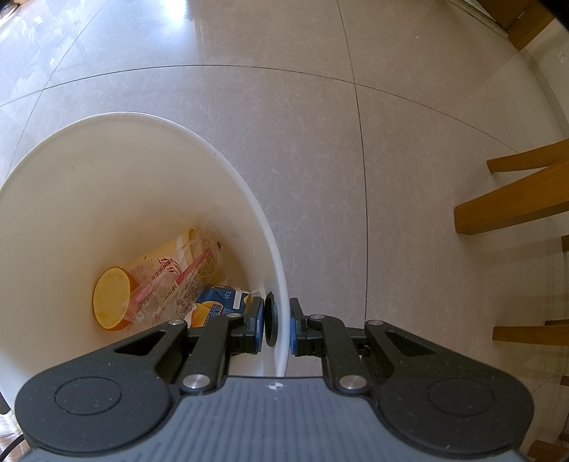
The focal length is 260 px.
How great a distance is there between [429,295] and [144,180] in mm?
455

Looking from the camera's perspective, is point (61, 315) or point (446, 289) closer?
point (61, 315)

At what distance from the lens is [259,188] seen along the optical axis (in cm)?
38.3

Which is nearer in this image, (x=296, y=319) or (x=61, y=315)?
(x=296, y=319)

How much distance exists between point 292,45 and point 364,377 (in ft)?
1.770

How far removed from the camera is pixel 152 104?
342mm

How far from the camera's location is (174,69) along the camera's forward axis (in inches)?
13.94

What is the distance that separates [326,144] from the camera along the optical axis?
1.345ft

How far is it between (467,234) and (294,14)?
0.585 meters

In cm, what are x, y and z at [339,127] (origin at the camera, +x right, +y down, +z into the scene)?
(9.3, -19.5, 41.8)

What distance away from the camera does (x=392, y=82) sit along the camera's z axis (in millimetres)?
464

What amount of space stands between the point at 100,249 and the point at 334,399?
0.772 feet

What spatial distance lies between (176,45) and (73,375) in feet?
1.693

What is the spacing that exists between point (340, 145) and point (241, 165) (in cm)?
16.5

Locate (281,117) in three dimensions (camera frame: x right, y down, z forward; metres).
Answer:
(-0.005, -0.200, 0.398)

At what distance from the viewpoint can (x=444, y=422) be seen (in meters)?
0.039

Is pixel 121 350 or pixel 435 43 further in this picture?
pixel 435 43

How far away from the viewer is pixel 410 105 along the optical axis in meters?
0.468

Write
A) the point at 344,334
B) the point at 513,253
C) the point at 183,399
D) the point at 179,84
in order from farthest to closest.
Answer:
the point at 513,253
the point at 179,84
the point at 344,334
the point at 183,399

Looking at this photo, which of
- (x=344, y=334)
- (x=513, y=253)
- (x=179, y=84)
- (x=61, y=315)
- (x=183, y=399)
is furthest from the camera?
(x=513, y=253)

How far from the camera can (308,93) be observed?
1.350 ft

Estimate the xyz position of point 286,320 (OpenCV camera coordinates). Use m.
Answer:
(0.001, 0.030, 0.103)

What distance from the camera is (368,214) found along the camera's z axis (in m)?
0.412
